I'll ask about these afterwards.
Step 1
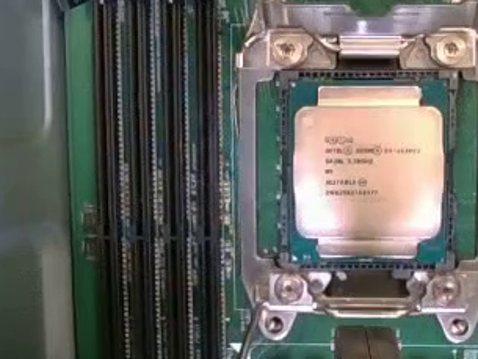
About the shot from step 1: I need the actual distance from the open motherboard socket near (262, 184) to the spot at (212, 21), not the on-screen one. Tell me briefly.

5.0 centimeters or so.

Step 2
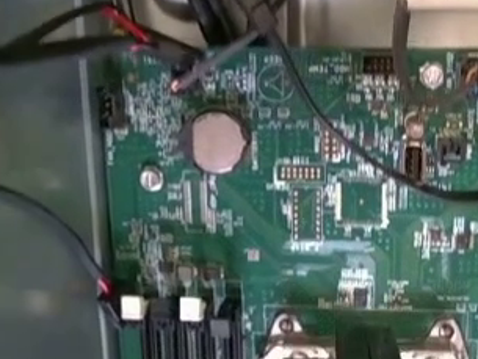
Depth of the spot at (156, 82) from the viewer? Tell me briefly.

Roughly 21.4 centimeters from the viewpoint.

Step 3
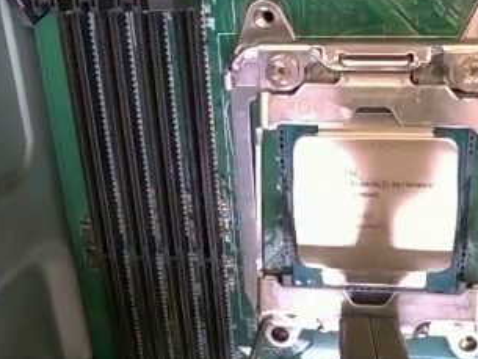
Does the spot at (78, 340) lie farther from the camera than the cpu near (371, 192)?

Yes.

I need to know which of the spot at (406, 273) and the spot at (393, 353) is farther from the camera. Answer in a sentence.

The spot at (406, 273) sits farther back.

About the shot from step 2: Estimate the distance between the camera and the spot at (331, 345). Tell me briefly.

21.7 centimeters from the camera.

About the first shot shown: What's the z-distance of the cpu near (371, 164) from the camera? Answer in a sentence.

The depth is 17.5 centimeters.

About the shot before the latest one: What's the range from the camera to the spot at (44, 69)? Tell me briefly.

Roughly 18.8 centimeters.

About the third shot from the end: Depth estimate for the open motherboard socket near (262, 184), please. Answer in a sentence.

Its depth is about 18.6 centimeters.

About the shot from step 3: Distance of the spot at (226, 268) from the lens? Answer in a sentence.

The camera is 18.6 centimeters from the spot at (226, 268).

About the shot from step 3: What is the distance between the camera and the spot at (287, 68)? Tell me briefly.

Somewhere near 15.3 centimeters.

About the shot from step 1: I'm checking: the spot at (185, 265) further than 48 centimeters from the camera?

No.

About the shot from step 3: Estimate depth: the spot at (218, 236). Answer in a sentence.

Its depth is about 18.1 centimeters.

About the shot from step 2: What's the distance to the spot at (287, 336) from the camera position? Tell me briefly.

Looks like 22.2 centimeters.

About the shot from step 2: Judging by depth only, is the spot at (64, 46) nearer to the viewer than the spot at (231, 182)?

Yes.

